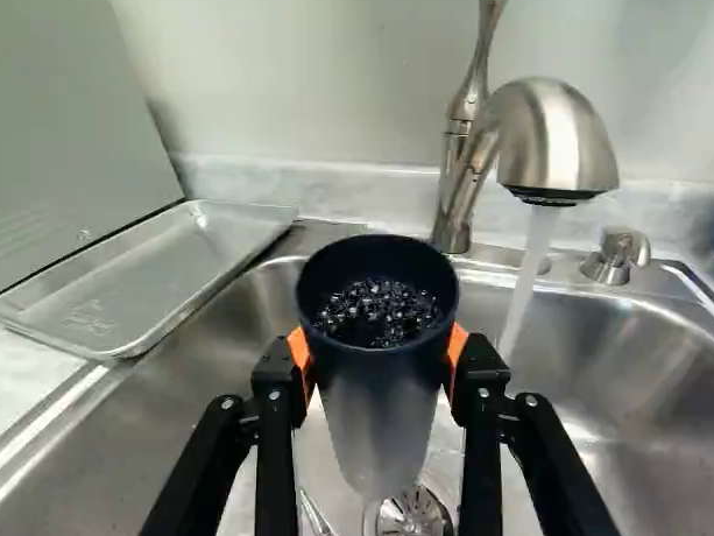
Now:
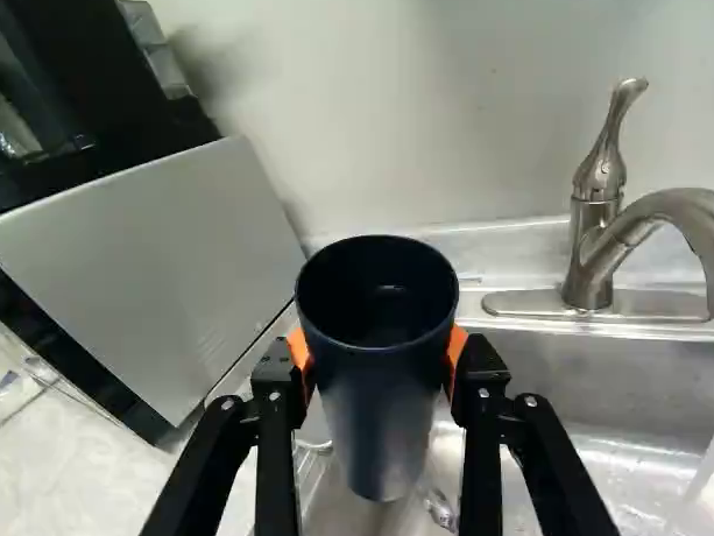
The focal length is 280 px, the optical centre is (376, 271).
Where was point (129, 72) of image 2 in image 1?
out of view
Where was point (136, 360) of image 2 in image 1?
out of view
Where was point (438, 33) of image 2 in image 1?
out of view
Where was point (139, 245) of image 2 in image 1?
out of view
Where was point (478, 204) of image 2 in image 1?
[371, 144]
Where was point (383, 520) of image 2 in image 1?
hidden
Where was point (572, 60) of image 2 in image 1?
out of view
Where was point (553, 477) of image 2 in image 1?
on the gripper
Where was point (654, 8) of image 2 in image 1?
out of view
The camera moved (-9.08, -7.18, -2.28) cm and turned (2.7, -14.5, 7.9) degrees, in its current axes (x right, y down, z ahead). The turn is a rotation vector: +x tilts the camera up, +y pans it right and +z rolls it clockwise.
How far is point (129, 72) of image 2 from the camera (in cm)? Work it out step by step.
Same point in image 1: out of view, so can't triangulate
Estimated depth ~ 34.5 cm
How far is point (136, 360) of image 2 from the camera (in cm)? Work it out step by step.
Same point in image 1: out of view, so can't triangulate
Estimated depth ~ 32.5 cm
